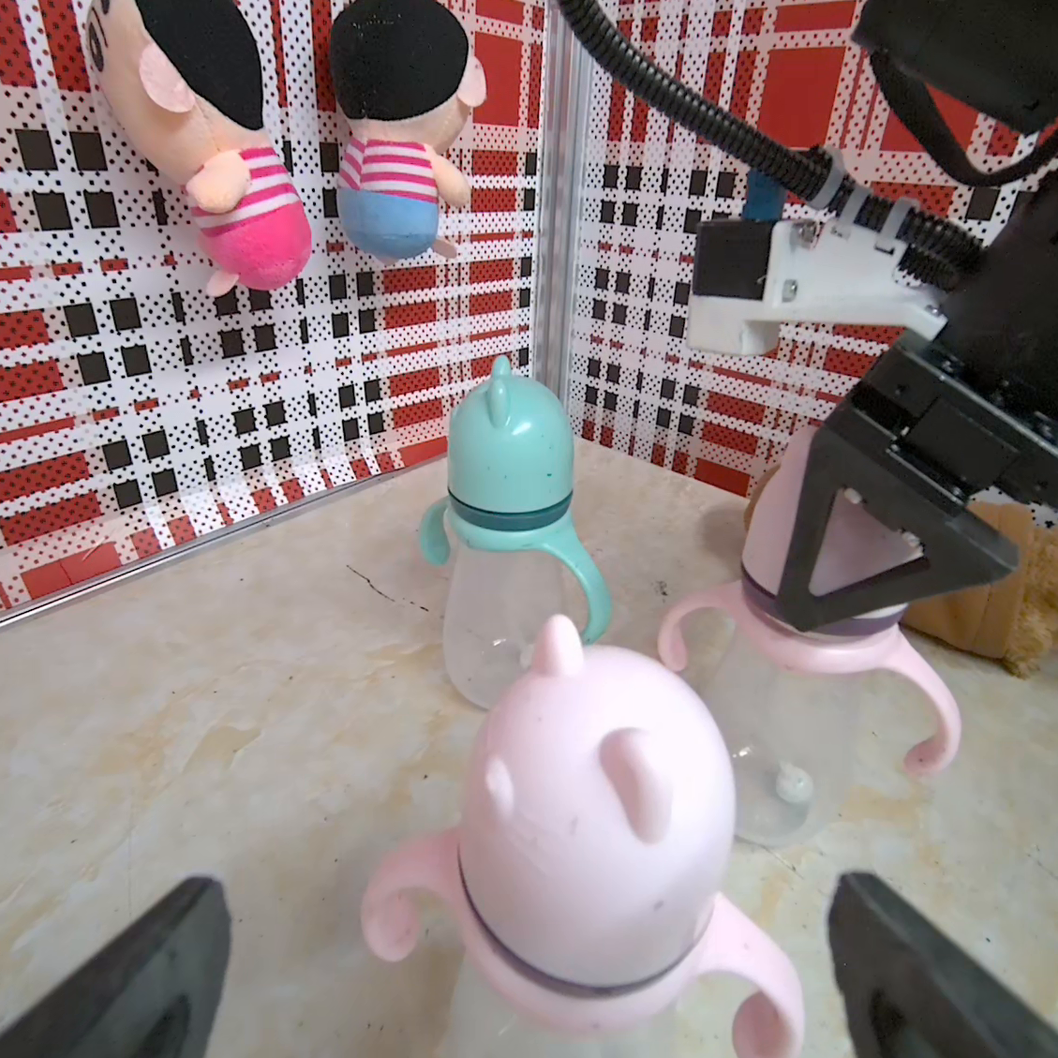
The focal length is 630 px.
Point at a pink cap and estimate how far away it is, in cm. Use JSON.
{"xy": [573, 874], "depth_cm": 13.1}
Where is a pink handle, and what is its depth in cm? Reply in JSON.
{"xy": [742, 952], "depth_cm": 16.0}
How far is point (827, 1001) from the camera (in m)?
0.26
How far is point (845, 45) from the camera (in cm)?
54.3
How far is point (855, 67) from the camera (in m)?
0.54
